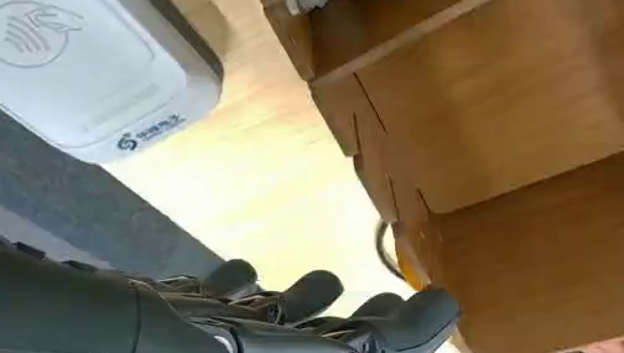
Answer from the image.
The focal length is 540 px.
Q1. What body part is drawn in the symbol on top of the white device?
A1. Hand

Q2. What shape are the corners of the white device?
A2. The corners of the white device are rounded.

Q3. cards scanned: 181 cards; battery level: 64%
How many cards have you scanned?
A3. I have scanned 181 cards.

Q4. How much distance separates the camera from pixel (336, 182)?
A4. About 31.9 cm.

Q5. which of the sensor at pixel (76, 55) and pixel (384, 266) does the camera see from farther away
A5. Pixel (384, 266).

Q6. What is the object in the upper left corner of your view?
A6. It is a white contactless card reader.

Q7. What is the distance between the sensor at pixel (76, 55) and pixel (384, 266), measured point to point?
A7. About 26.6 cm.

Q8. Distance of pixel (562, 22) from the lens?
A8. About 16.5 cm.

